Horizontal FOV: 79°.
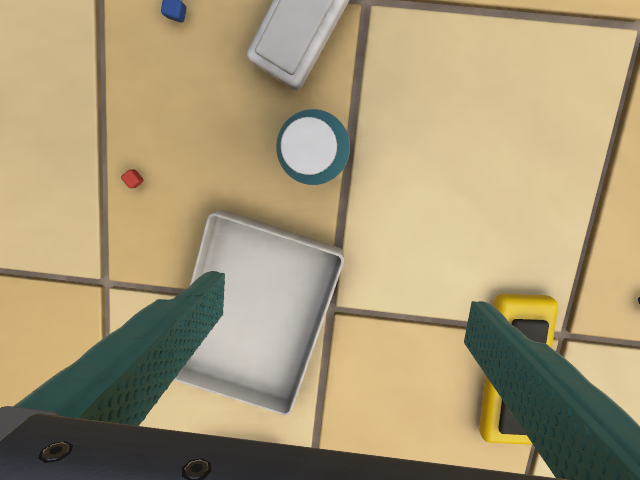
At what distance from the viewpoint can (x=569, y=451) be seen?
112mm

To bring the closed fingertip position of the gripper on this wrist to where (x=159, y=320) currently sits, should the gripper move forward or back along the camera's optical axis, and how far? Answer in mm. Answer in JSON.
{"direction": "back", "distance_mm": 65}

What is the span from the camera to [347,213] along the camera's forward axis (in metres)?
0.397

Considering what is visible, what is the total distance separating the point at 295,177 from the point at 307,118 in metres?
0.057

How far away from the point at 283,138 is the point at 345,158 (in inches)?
2.30

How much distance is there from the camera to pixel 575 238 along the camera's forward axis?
391 millimetres

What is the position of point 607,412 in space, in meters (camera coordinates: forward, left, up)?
(0.112, -0.083, -0.050)

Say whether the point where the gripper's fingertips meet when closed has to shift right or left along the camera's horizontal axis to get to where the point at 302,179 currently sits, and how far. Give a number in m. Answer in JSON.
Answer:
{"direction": "left", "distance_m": 0.027}

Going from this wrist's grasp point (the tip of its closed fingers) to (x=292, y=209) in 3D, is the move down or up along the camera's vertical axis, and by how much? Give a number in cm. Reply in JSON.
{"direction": "up", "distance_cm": 6.7}

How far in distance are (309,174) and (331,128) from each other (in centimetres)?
4.4

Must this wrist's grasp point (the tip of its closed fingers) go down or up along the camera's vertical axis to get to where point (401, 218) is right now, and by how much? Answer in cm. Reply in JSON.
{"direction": "up", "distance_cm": 5.8}

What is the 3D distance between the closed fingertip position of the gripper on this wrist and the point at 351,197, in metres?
0.205

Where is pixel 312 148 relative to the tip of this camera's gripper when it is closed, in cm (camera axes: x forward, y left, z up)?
(5.3, 1.8, 9.7)

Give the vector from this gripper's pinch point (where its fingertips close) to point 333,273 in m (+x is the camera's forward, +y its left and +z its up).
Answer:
(0.201, -0.001, 0.001)

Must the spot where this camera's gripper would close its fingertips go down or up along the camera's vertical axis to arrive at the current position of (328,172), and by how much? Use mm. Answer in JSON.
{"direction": "up", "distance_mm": 87}

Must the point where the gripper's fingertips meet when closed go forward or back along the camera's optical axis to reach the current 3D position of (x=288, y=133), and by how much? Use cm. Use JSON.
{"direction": "forward", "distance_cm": 5.2}

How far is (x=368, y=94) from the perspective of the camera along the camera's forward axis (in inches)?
14.63

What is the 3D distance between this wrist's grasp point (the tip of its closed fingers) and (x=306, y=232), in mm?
205

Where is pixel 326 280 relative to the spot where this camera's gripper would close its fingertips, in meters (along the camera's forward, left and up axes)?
(0.204, 0.006, -0.007)

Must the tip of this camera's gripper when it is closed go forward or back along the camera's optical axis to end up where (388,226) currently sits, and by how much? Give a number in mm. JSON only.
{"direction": "forward", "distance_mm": 193}
